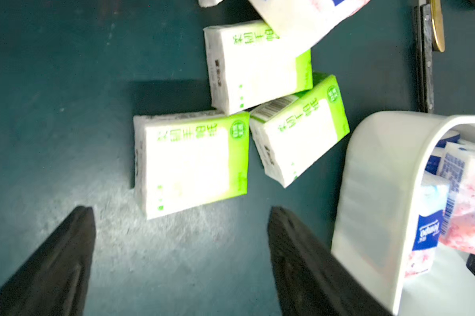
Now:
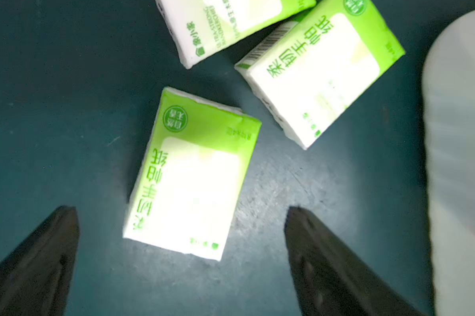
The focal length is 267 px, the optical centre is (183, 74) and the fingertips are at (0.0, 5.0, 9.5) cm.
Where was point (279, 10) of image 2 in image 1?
[294, 88]
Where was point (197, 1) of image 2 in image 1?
[247, 68]
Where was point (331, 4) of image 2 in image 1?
[320, 91]
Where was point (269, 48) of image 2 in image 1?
[279, 111]
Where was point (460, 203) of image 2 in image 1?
[355, 235]
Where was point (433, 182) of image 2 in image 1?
[340, 219]
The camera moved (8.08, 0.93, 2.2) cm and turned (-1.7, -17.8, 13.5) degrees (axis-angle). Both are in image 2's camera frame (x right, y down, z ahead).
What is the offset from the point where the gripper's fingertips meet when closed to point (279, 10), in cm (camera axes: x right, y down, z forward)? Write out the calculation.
In image 1: (294, 88)
Lens distortion: small
Corrected for the turn = (294, 88) rotated by (1.7, 17.8, -13.5) degrees = (409, 39)
Parallax in x = 409 - 279 = 130 px
Pixels from centre = 409 - 183 = 226 px
Depth = (focal length * move right - pixels from centre * move ahead) / parallax = (267 * 8.08 - 226 * 2.2) / 130 = (2157.36 - 497.2) / 130 = 1660.16 / 130 = 12.8 cm
Right of the camera ≈ 4.6 cm
Down from the camera ≈ -2.9 cm
Offset = (right, down, depth) - fingertips = (4.6, -2.9, 12.8) - (0.0, 5.0, 9.5) = (4.6, -7.9, 3.3) cm
Between the fingers? no
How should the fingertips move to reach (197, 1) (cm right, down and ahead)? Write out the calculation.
In image 1: (247, 68)
Lens distortion: small
Corrected for the turn = (247, 68) rotated by (1.7, 17.8, -13.5) degrees = (340, 31)
Parallax in x = 340 - 197 = 143 px
Pixels from centre = 340 - 183 = 157 px
Depth = (focal length * move right - pixels from centre * move ahead) / parallax = (267 * 8.08 - 157 * 2.2) / 143 = (2157.36 - 345.4) / 143 = 1811.96 / 143 = 12.7 cm
Right of the camera ≈ 0.7 cm
Down from the camera ≈ -3.3 cm
Offset = (right, down, depth) - fingertips = (0.7, -3.3, 12.7) - (0.0, 5.0, 9.5) = (0.7, -8.3, 3.2) cm
Between the fingers? no
